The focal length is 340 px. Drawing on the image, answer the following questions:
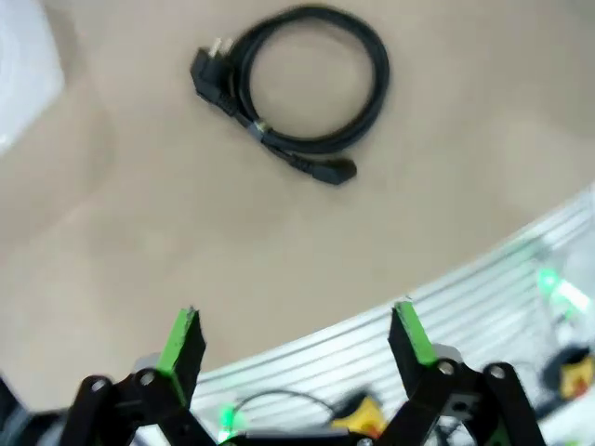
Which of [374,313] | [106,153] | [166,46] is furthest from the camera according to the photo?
[374,313]

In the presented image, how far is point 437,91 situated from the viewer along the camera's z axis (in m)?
0.297

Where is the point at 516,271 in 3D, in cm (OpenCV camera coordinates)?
(39.2, 7.7, 50.7)

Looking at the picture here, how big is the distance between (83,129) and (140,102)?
7.3cm

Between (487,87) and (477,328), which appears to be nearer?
(487,87)

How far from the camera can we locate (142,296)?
1.094ft

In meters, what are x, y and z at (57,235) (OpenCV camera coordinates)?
(-0.271, 0.008, 0.315)

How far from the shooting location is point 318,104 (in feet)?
0.977

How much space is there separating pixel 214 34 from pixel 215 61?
1.79 inches

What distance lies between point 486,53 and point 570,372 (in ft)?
2.207

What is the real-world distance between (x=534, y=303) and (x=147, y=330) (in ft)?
2.131

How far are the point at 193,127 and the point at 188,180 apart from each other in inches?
2.00

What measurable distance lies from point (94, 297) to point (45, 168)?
0.158 m

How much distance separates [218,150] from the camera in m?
0.304

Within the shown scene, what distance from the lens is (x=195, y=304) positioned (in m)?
0.337

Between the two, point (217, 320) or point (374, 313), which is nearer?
point (217, 320)

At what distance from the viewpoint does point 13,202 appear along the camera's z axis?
30.3 centimetres

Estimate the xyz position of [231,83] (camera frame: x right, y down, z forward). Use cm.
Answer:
(-5.7, -13.0, 27.8)

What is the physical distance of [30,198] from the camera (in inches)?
11.97

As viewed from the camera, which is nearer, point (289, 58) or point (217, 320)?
point (289, 58)

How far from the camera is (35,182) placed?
11.83 inches

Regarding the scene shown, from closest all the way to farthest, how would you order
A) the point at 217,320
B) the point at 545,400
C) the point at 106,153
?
the point at 106,153 → the point at 217,320 → the point at 545,400

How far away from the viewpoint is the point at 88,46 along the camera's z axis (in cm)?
27.2
